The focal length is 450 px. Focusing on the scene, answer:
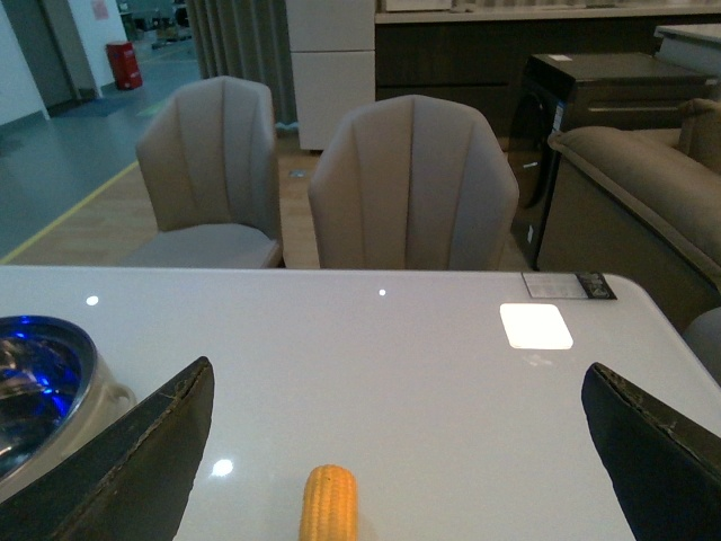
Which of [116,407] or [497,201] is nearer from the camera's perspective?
[116,407]

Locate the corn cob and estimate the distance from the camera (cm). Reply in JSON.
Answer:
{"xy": [329, 504], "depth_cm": 36.7}

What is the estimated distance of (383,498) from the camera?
431mm

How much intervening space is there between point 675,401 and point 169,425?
0.640 m

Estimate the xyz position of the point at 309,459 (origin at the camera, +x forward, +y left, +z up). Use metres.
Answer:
(0.473, 0.055, -0.194)

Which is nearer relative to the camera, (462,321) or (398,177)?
(462,321)

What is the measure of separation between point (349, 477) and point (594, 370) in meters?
0.345

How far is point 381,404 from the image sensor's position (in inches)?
21.41

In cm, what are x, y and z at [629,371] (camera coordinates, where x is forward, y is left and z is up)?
(58.8, -35.4, -12.6)

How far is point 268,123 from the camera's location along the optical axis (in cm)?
122.7

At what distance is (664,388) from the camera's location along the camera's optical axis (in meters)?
0.563

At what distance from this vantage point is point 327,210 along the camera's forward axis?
984 millimetres

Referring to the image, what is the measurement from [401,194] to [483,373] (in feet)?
1.786

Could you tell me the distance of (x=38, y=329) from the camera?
45.0cm

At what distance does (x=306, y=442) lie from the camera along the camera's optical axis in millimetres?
494

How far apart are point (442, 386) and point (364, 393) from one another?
0.100 meters

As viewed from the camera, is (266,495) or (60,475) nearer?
(60,475)

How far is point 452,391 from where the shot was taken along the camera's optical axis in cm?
56.0

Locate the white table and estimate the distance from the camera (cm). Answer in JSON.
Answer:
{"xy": [451, 427], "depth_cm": 51.1}
